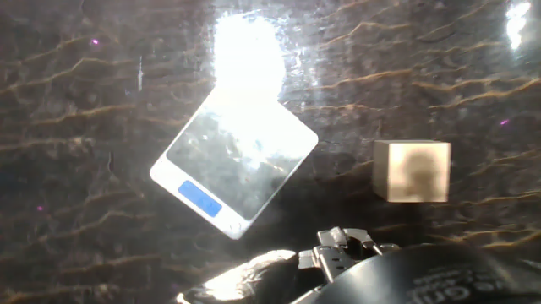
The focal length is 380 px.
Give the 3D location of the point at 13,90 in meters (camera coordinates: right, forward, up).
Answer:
(-0.242, 0.354, 0.059)

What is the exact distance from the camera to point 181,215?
370 mm

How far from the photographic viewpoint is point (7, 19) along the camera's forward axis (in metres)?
0.347

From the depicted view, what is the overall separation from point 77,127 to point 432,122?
334 millimetres

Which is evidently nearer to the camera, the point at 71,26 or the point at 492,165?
the point at 71,26

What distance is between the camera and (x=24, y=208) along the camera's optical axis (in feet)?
1.202

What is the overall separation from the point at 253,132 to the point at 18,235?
0.815 feet

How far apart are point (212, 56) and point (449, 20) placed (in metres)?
0.221

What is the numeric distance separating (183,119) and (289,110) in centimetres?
10.1

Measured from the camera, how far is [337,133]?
36.5 centimetres

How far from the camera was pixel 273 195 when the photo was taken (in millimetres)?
360

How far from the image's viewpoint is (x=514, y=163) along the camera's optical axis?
37.2cm

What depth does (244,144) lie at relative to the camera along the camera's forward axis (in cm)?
35.0

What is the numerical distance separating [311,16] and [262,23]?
0.045m

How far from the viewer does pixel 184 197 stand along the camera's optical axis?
0.359 meters

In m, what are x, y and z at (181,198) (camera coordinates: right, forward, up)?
(-0.089, 0.359, -0.042)

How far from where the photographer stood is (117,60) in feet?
1.158

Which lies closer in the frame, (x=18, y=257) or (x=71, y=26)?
(x=71, y=26)

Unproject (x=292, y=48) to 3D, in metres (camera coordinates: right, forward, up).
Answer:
(0.015, 0.355, 0.098)

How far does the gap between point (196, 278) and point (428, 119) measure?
27.2 centimetres
